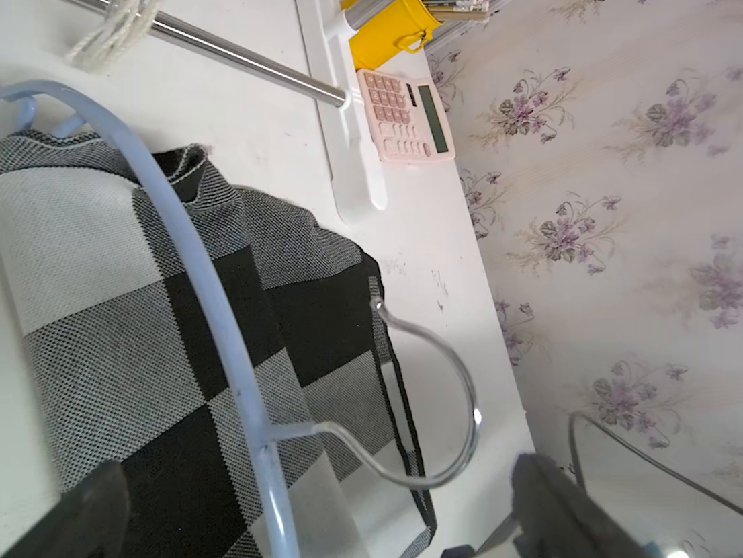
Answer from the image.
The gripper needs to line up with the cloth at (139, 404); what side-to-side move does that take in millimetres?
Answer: 99 mm to the left
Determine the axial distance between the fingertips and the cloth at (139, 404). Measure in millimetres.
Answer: approx. 111 mm
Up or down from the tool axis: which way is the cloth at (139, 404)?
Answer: down
